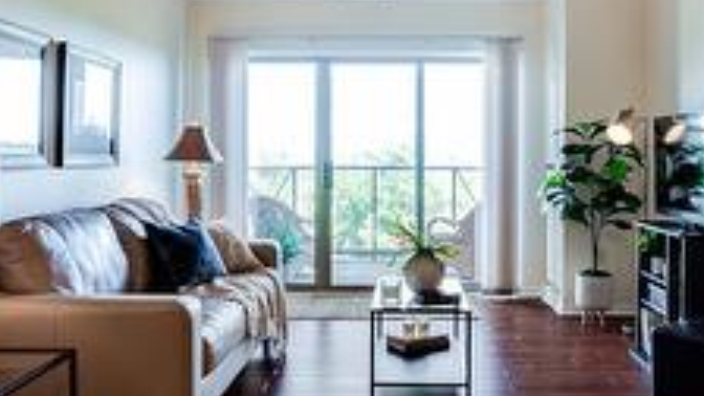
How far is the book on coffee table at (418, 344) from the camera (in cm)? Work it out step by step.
Opposite edges: (385, 345), (450, 345)
Actual size ≈ 35.3 cm
Size in the image = 450 − 385 = 65 px
Focal length ≈ 790 px
Distance = focal length × actual size ÷ size in the image = 790 × 35.3 ÷ 65 = 429.0 cm
